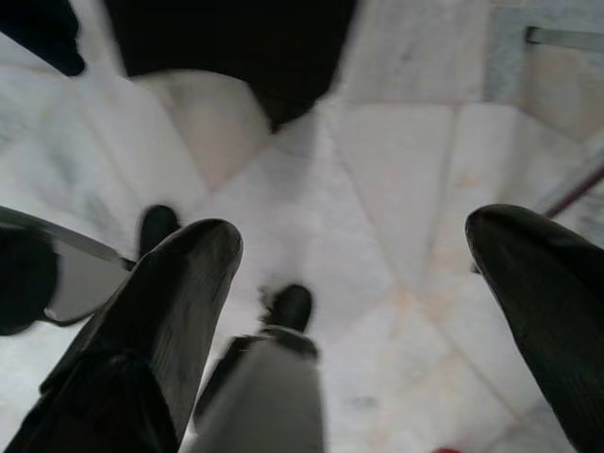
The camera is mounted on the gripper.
Estimate depth: the spot at pixel (487,187). Reply in plain English.
Answer:
The depth is 63.3 cm.
distance camera the spot at pixel (437,396)
Reply in plain English.
Answer:
Maybe 64.2 cm.
What depth does the camera see the spot at pixel (456,200) at? Reply in plain English.
Answer:
Roughly 63.2 cm from the viewpoint.
How distant is the spot at pixel (456,200) from the spot at pixel (371,59)? Reply in plain English.
Answer:
I get 27.1 cm.
Compute the depth of the spot at pixel (371,59) in camera coordinates. Reply in plain English.
Answer:
The depth is 62.0 cm.
